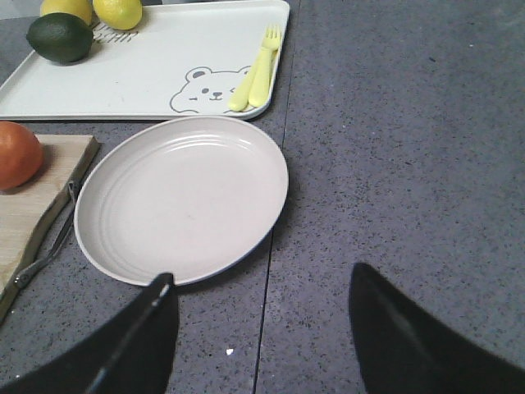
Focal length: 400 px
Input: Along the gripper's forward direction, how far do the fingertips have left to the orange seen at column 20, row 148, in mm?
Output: around 287 millimeters
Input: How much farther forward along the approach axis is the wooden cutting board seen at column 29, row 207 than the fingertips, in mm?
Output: around 270 millimeters
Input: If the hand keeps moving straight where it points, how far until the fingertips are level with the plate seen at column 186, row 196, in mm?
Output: around 272 millimeters
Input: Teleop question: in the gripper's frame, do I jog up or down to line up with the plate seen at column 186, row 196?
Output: down
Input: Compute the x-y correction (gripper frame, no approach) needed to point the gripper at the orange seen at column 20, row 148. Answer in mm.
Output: 239 millimeters left and 33 millimeters down
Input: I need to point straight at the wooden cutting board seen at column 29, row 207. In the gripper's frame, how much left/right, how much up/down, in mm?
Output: 232 millimeters left and 88 millimeters down
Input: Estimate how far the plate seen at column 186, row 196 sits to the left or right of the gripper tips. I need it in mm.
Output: 77 millimeters left
